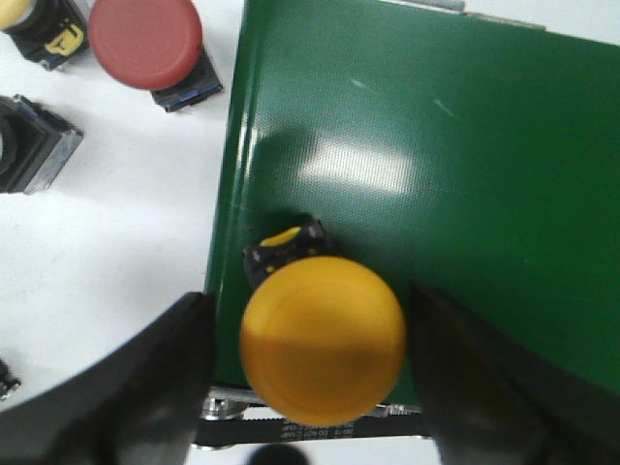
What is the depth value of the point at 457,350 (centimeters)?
9.6 cm
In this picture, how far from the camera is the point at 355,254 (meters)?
0.183 m
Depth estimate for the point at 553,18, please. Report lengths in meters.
0.245 m
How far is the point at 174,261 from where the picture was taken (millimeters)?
249 mm
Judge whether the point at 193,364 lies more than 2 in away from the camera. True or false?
true
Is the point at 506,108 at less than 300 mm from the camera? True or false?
true
